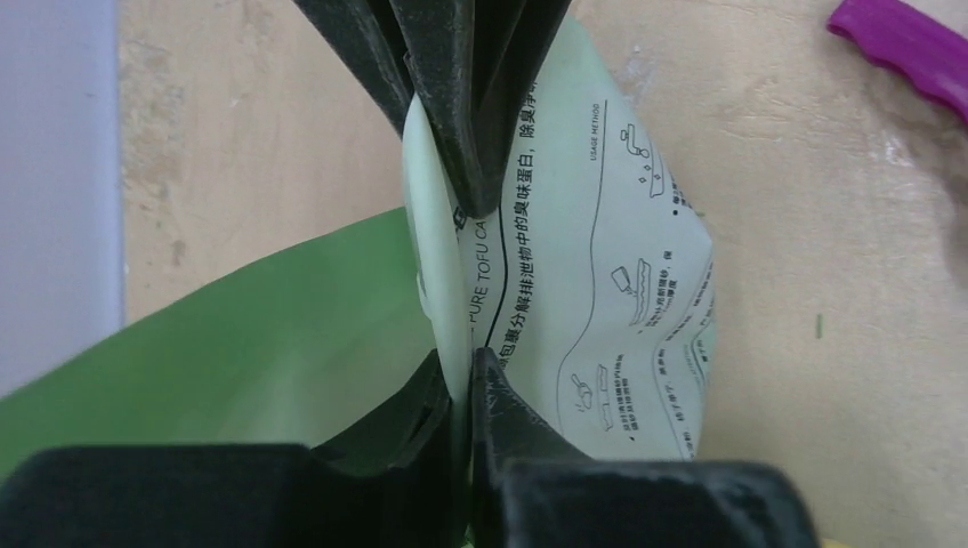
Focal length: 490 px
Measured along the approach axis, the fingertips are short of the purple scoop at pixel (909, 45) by 14 centimeters.
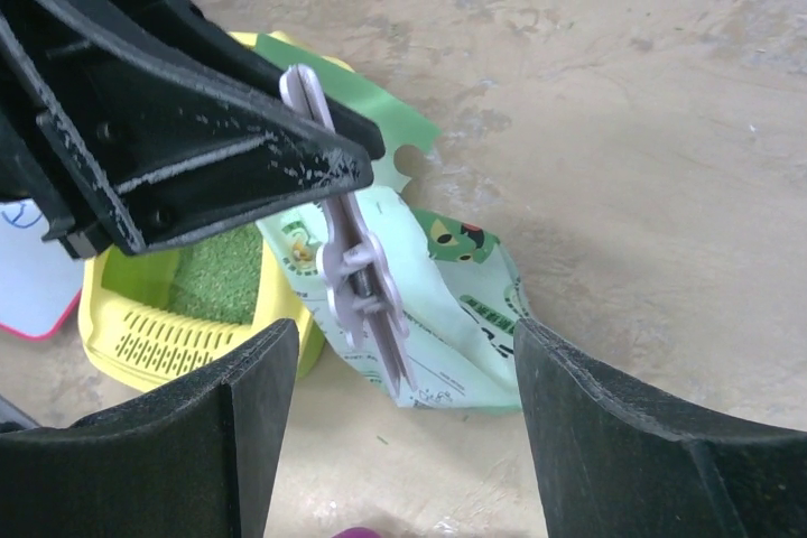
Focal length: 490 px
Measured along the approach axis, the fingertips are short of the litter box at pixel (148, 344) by 16 centimeters.
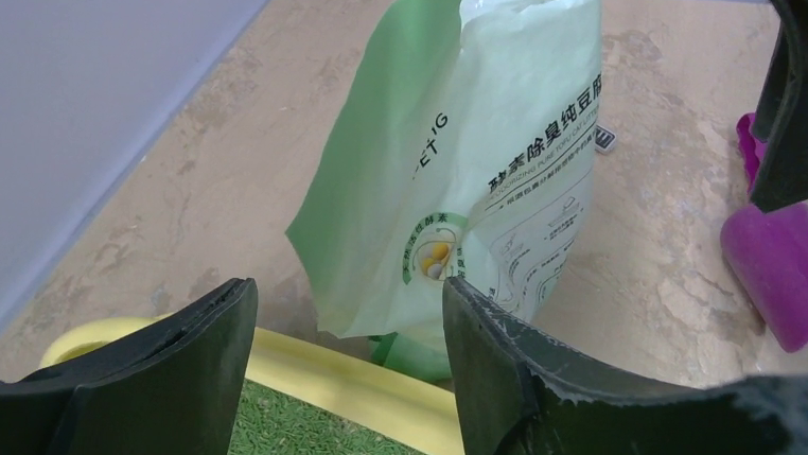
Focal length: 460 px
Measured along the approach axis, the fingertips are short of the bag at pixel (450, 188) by 7 centimeters.
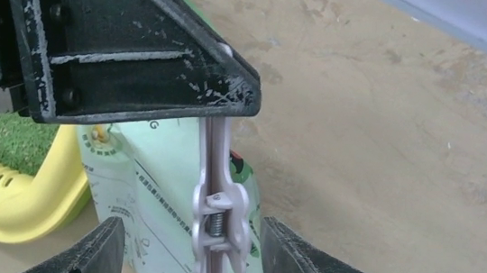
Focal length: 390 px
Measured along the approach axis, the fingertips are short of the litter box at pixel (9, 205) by 14 centimeters.
